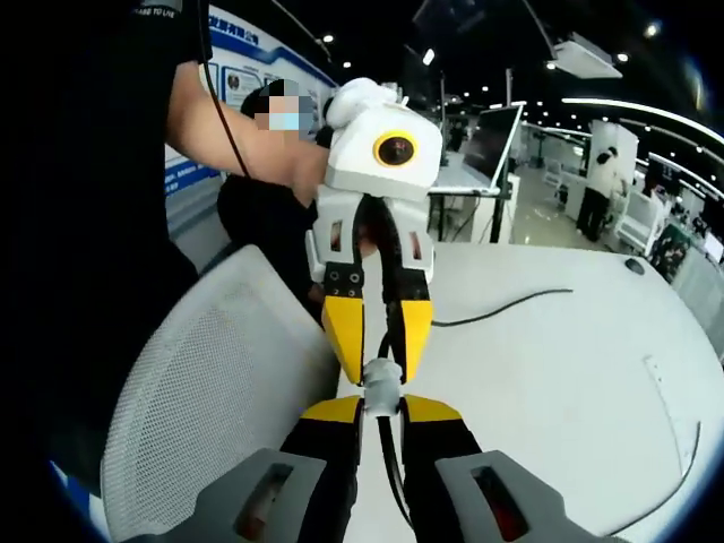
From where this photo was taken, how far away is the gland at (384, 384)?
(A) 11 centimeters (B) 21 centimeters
(A)
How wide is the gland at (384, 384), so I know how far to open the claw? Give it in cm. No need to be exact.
2 centimeters
